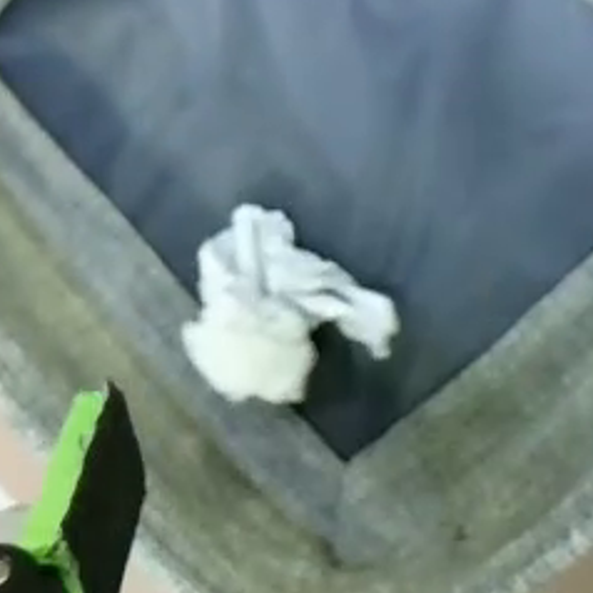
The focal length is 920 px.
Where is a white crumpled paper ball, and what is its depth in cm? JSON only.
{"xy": [275, 305], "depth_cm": 27.2}
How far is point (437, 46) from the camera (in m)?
0.282
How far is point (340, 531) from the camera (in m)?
0.288
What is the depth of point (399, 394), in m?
0.291
